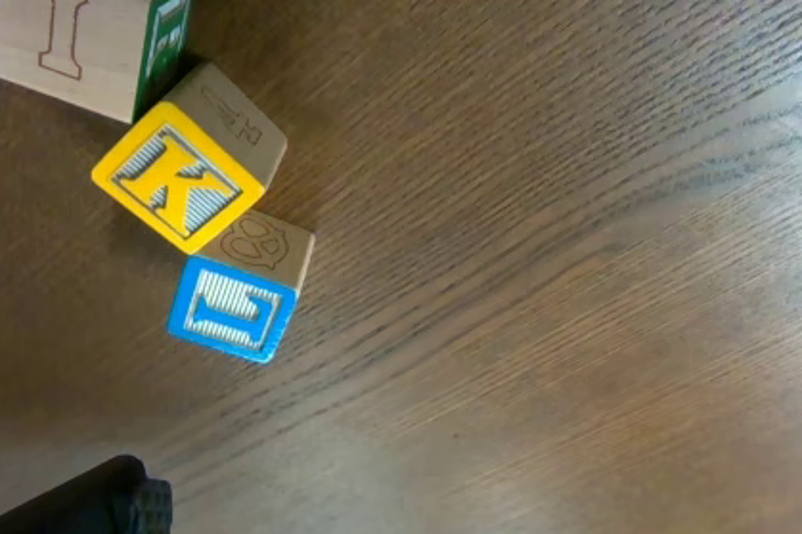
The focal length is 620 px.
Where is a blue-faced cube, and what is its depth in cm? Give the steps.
Position in the image: (242, 282)
Opposite edges: (219, 348), (264, 214)
Size in pixels = √((264 - 219)² + (348 - 214)²) = 141 px
True size ≈ 4.1 cm
Distance = focal length · true size / size in pixels = 620 · 4.1 / 141 = 18.0 cm
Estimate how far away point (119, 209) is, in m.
0.184
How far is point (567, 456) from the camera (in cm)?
26.2
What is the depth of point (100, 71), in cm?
13.1
